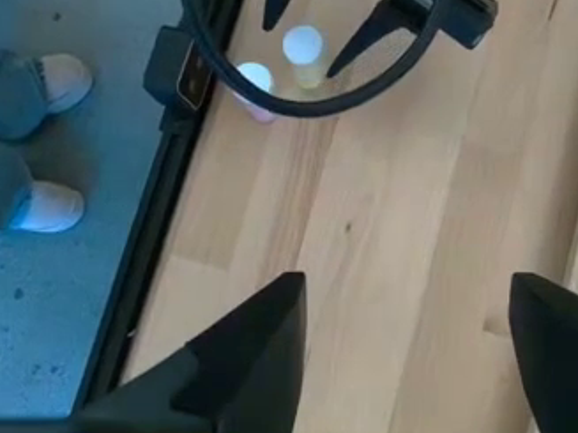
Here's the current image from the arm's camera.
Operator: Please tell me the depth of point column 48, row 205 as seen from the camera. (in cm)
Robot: 120.2 cm
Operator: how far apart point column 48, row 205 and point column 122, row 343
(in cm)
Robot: 85.4 cm
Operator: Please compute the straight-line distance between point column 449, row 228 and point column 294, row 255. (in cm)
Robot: 11.6 cm
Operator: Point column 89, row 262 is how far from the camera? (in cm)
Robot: 130.1 cm
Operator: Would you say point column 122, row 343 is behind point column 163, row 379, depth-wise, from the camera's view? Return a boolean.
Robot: True
